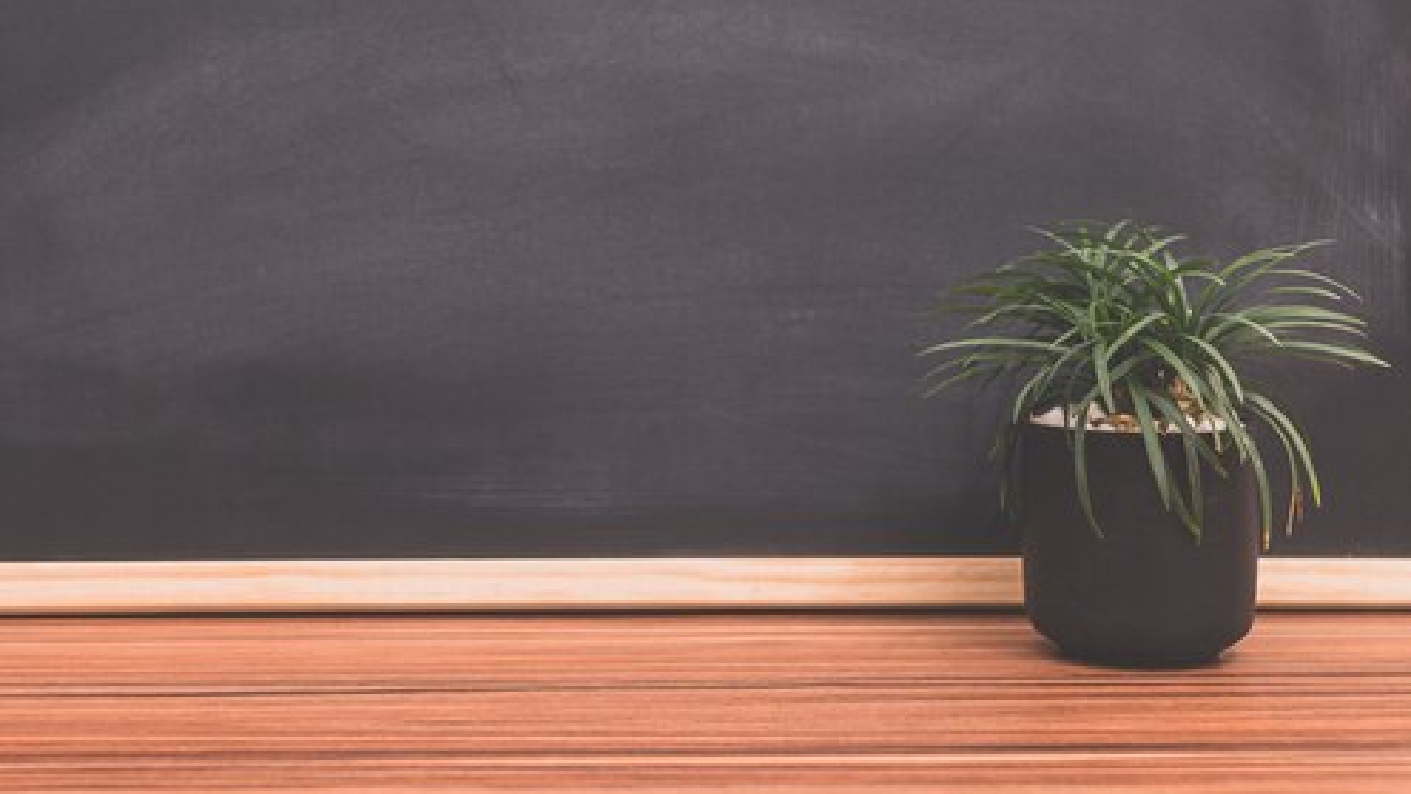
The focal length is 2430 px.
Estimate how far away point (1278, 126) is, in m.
1.020
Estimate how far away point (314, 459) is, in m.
1.016
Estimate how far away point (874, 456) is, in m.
1.015
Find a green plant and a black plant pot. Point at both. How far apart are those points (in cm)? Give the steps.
Green plant: at (1150, 354), depth: about 92.2 cm
Black plant pot: at (1133, 556), depth: about 91.6 cm
Gap in the image plane: about 7.6 cm
Depth gap = 92.2 - 91.6 = 0.6 cm
Straight-line distance = sqrt(gap in the image plane^2 + depth gap^2) = sqrt(7.6^2 + 0.6^2) = 7.6 cm
